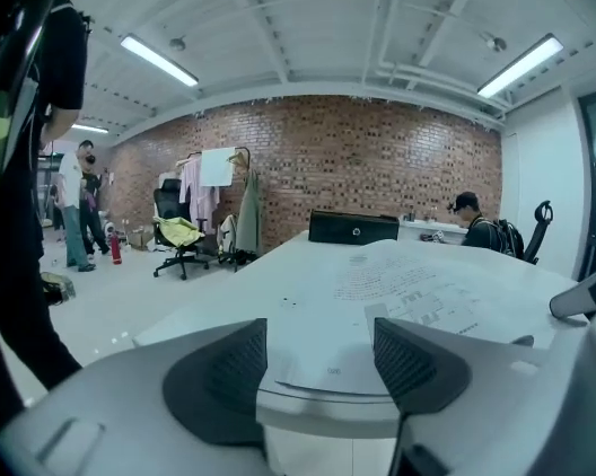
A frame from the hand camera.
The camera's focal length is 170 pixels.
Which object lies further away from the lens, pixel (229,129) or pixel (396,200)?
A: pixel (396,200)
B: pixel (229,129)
B
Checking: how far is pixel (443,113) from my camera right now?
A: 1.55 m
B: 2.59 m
A
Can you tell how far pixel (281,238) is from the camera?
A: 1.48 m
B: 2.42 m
B
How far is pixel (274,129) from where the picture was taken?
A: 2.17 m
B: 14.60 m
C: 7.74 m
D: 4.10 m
A
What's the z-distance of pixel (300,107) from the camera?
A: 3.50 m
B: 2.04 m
B
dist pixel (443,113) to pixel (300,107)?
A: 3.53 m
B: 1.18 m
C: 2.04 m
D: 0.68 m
C
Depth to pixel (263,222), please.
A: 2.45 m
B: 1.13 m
A
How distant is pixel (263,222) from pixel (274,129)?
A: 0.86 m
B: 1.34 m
B
